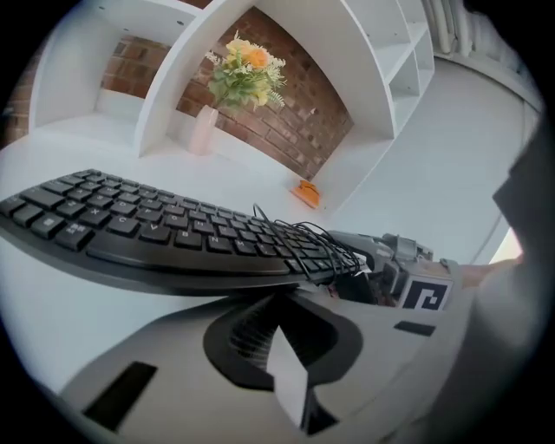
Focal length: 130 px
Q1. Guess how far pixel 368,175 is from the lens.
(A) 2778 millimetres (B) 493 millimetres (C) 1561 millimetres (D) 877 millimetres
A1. B

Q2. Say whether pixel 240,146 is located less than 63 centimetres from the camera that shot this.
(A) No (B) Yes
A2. B

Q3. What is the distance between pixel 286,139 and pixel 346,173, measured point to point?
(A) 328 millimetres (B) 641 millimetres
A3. A

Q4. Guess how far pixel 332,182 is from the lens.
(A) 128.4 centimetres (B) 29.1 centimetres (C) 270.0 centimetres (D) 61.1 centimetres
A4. D

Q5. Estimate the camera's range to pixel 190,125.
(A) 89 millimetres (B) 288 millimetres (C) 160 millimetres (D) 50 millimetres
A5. B

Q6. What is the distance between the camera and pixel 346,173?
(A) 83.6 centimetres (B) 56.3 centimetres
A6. B

